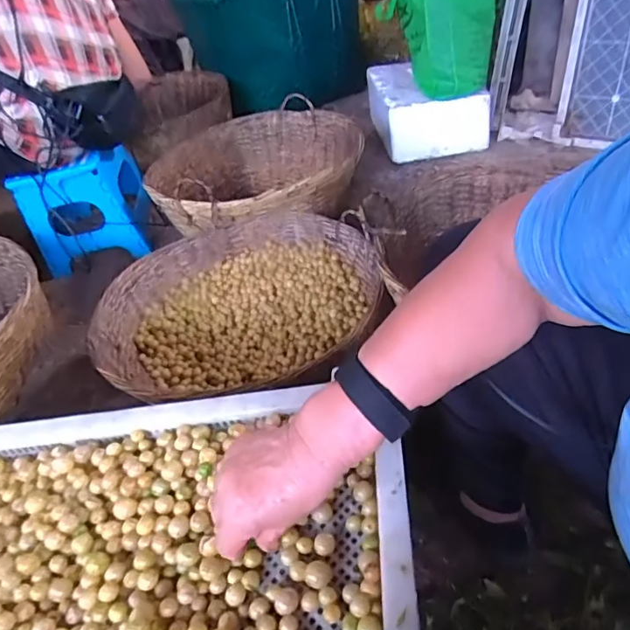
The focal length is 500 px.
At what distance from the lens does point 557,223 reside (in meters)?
0.273

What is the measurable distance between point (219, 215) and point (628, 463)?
966 mm

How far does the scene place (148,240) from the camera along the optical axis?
4.493 feet

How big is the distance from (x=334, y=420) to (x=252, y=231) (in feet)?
2.627

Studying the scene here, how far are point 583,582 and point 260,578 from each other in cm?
45.1

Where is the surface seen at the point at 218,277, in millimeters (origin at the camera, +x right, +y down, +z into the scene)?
(-190, -76, 1101)

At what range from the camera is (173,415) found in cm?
53.7

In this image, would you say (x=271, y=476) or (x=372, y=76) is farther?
(x=372, y=76)

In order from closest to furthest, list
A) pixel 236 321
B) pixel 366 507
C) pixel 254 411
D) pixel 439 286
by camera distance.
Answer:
pixel 439 286, pixel 366 507, pixel 254 411, pixel 236 321

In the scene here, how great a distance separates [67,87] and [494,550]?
119.6 cm

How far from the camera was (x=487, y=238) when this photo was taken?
0.327 metres

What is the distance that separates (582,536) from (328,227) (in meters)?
0.722

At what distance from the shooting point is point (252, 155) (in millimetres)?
1459

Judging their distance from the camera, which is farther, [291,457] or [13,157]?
[13,157]

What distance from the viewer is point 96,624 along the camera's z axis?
43.0 cm

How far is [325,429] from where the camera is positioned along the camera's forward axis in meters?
0.377

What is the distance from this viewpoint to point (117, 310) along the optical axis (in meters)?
0.991

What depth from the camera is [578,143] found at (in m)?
1.340

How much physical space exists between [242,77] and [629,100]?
1211 millimetres

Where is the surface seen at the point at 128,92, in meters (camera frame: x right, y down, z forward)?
(-0.419, -0.521, 1.276)

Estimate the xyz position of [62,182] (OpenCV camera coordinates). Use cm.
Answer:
(-54.7, -29.5, 123.6)

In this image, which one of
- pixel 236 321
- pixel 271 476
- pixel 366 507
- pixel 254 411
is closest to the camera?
pixel 271 476

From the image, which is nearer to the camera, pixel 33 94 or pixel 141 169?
pixel 33 94
